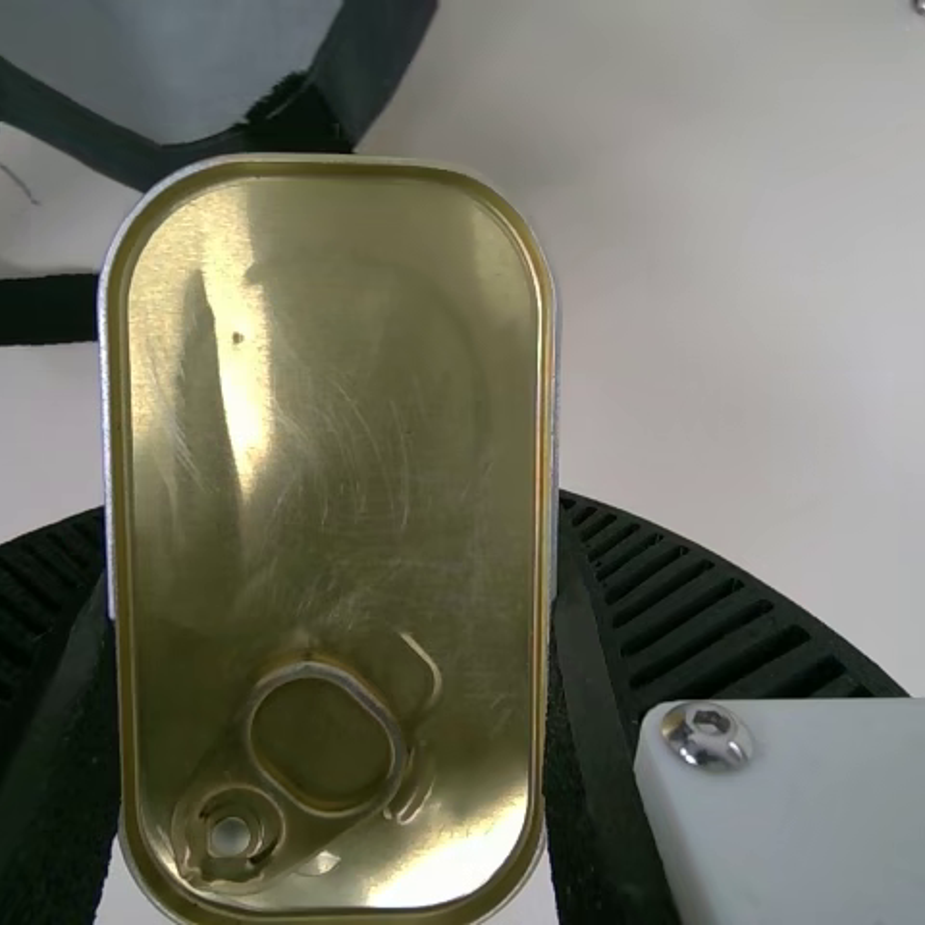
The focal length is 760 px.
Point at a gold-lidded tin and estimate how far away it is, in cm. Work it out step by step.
Location: (330, 326)
Edges: (110, 540), (552, 540)
Span in pixels = 552 − 110 = 442 px
Physical span ≈ 5.1 cm
Distance = focal length × physical span / span in pixels = 760 × 5.1 / 442 = 8.8 cm
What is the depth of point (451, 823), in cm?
8.9
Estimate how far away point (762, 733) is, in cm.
6.3
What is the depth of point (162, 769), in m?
0.088
